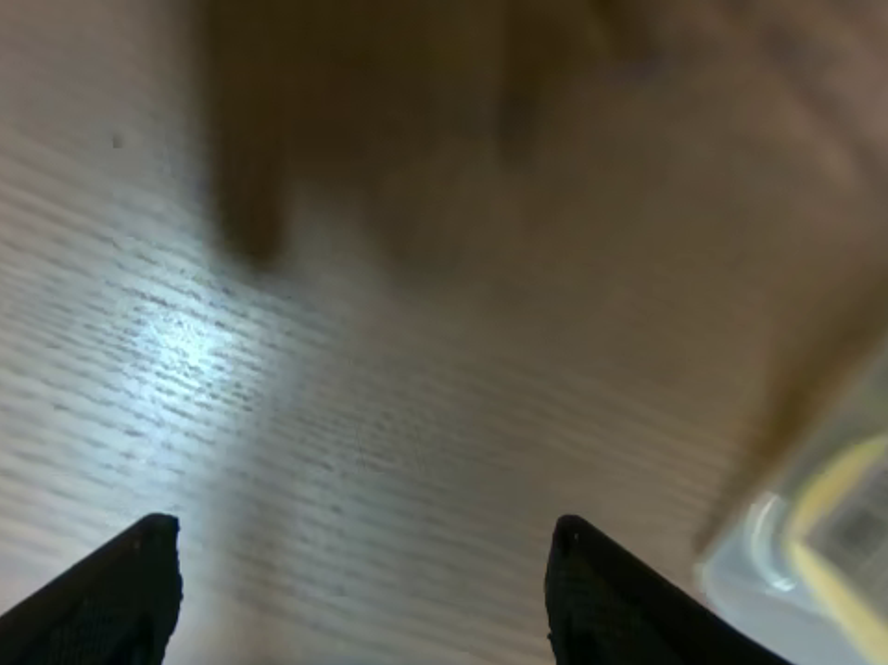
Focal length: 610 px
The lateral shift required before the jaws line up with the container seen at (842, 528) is 14cm to the right.
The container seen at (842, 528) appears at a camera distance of 17cm.
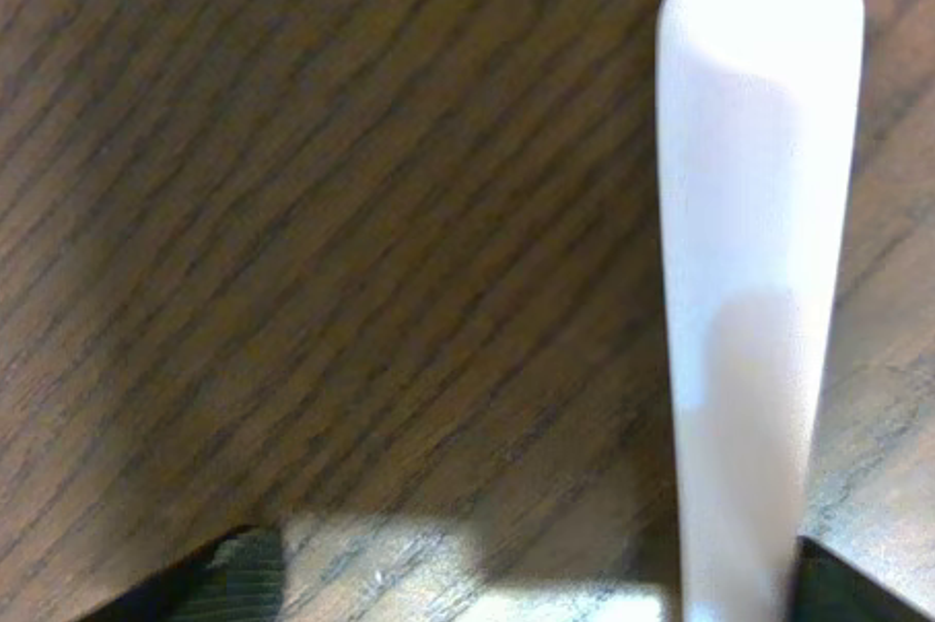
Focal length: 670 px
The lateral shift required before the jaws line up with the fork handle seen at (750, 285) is 3cm to the right.
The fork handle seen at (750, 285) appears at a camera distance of 8cm.
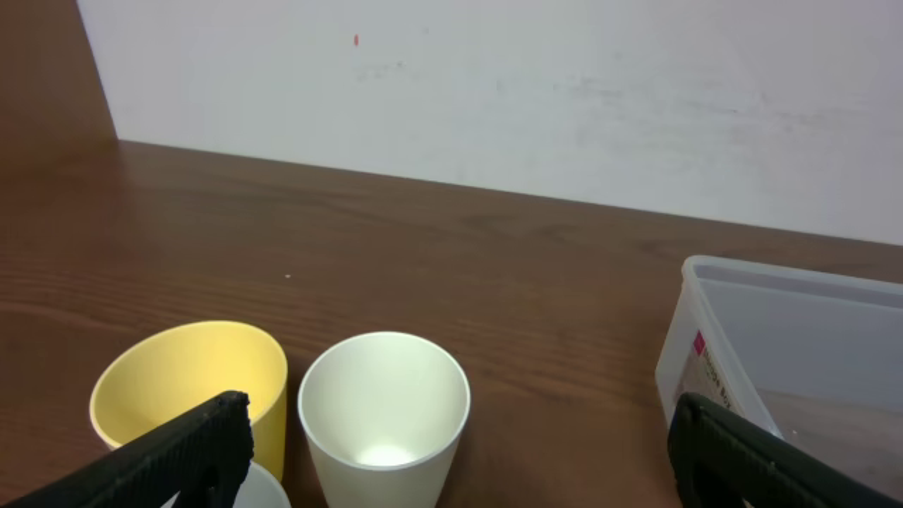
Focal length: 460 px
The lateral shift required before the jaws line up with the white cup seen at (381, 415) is 4cm to the left.
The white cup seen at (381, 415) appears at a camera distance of 26cm.
